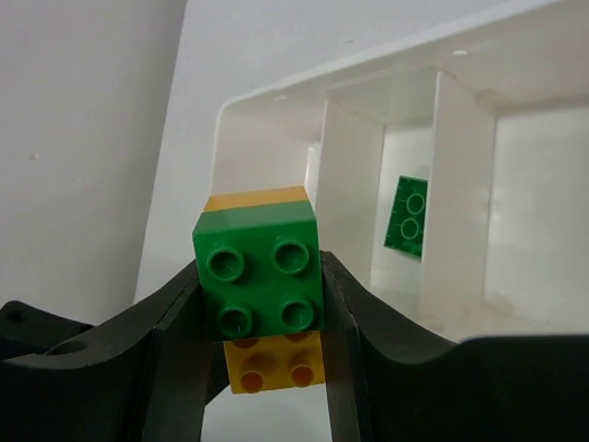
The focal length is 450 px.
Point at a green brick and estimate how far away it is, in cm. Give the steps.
Pixel: (255, 252)
Edge pixels: (252, 207), (266, 336)
Size in pixels = sqrt((266 - 252)^2 + (336 - 207)^2) = 130 px
Real size: about 3.5 cm
Depth = focal length * real size / size in pixels = 450 * 3.5 / 130 = 12.1 cm
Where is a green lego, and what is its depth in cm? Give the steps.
Pixel: (406, 229)
Edge pixels: (402, 251), (411, 178)
Size in pixels = sqrt((411 - 402)^2 + (251 - 178)^2) = 74 px
Real size: about 4.7 cm
Depth = focal length * real size / size in pixels = 450 * 4.7 / 74 = 28.6 cm
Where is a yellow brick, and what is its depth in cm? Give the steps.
Pixel: (238, 200)
Edge pixels: (206, 204), (305, 192)
Size in pixels = sqrt((305 - 206)^2 + (204 - 192)^2) = 100 px
Real size: about 3.1 cm
Depth = focal length * real size / size in pixels = 450 * 3.1 / 100 = 13.9 cm
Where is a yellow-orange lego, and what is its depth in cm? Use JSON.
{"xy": [283, 361], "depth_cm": 13.6}
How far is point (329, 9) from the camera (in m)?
0.41
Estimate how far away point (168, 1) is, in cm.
75.5
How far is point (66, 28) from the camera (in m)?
0.67
